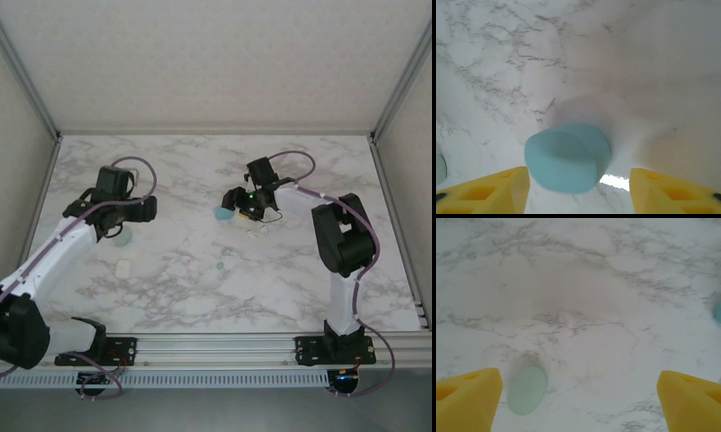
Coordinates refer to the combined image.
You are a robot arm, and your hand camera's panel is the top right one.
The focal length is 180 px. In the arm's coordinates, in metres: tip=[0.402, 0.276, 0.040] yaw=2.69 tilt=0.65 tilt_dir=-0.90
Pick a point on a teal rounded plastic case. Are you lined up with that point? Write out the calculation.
Teal rounded plastic case: pixel (565, 158)
Going straight down, the gripper lands at: (581, 173)
Offset right in the picture ~ -0.011 m
Offset up in the picture ~ 0.006 m
Picture right, in the arm's axes = (cos(yaw), sin(yaw)) = (cos(2.69), sin(2.69)) = (-0.900, 0.436)
Picture up, in the arm's axes = (-sin(yaw), cos(yaw)) = (-0.436, -0.900)
Move = offset right * picture right + offset up * picture up = -0.011 * (-0.900, 0.436) + 0.006 * (-0.436, -0.900) = (0.007, -0.010) m
Target = tip + move = (0.402, 0.276) + (0.007, -0.010) = (0.409, 0.266) m
Length of the move = sqrt(0.007**2 + (-0.010)**2) = 0.012 m
Lined up (within 0.02 m)? 0.012 < 0.02, so yes
